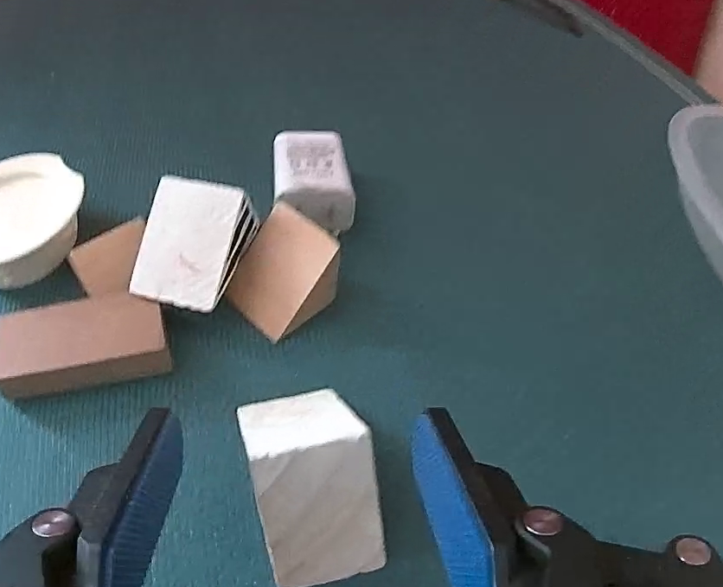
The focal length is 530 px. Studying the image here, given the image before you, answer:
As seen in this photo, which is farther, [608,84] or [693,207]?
[608,84]

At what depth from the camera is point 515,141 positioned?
0.896ft

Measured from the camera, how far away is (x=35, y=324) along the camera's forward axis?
14.9cm

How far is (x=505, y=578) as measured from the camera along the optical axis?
6.9 cm

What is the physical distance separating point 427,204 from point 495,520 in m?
0.166

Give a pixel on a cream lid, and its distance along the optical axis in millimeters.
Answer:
[12, 216], 171 millimeters

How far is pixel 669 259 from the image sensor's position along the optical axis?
0.223 meters

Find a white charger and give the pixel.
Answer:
[312,174]

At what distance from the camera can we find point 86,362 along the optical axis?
14.4cm

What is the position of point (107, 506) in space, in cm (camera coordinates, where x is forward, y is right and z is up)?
(7.6, -4.1, -3.6)

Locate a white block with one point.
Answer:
(312,490)

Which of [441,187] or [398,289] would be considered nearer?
[398,289]

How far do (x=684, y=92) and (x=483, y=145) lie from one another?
0.254 metres

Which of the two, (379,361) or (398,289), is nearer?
(379,361)

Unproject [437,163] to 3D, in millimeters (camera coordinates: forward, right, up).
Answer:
(249, 37, 61)

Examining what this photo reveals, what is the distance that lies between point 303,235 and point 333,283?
0.019 meters

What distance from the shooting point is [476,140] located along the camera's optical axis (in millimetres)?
268

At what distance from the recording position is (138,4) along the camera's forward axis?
37.1 centimetres

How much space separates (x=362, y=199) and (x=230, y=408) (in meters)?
0.110

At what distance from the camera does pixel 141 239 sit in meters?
0.176
